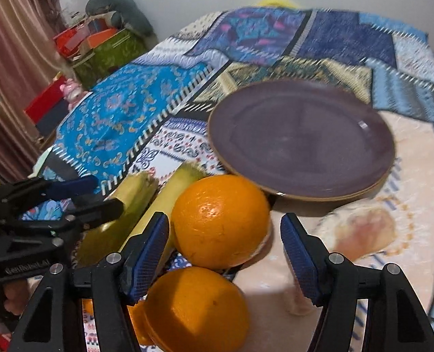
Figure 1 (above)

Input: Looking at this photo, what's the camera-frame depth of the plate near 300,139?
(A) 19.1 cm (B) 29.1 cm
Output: (A)
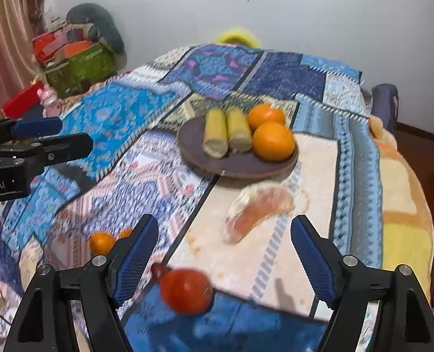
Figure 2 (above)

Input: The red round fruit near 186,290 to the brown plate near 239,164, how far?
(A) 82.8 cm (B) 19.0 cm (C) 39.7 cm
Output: (B)
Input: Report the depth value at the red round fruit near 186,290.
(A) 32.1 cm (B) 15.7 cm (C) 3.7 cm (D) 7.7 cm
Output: (B)
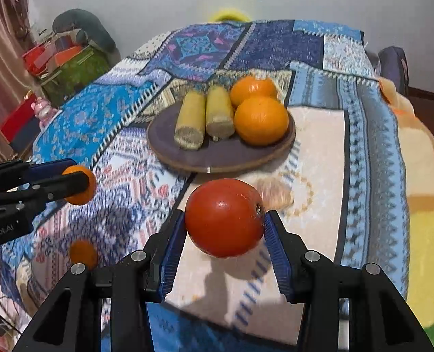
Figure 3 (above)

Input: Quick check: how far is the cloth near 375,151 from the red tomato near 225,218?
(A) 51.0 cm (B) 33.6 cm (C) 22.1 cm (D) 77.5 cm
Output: (C)
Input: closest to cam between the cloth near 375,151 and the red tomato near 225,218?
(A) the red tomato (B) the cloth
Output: (A)
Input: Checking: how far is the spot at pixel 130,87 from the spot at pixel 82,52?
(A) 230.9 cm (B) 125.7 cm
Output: (B)
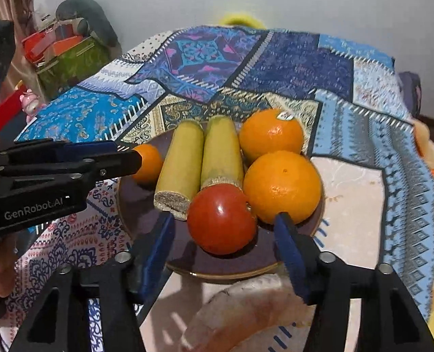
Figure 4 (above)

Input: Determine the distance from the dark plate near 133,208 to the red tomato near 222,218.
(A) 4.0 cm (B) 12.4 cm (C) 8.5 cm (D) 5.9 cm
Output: (C)
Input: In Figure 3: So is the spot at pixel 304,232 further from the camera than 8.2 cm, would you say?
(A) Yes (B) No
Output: (A)
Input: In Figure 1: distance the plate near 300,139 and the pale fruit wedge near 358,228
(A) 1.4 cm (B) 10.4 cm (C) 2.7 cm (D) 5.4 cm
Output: (B)
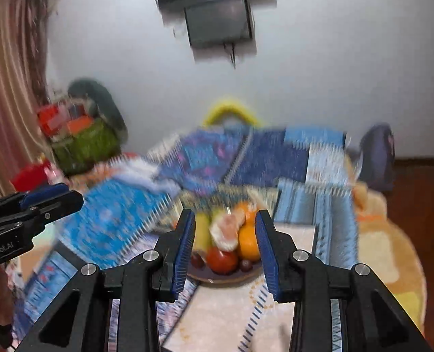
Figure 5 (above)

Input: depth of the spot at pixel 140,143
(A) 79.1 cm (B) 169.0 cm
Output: (B)
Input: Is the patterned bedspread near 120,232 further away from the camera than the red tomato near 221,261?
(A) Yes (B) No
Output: (A)
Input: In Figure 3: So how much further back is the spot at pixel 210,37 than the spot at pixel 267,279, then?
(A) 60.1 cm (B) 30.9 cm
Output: (B)
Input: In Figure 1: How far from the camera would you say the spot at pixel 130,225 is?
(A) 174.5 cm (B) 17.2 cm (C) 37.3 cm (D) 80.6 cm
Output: (B)
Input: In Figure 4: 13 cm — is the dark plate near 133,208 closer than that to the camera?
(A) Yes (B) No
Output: (B)
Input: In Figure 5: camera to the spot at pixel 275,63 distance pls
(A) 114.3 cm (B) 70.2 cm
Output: (A)
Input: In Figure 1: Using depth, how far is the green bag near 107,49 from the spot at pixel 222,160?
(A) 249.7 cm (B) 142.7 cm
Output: (B)
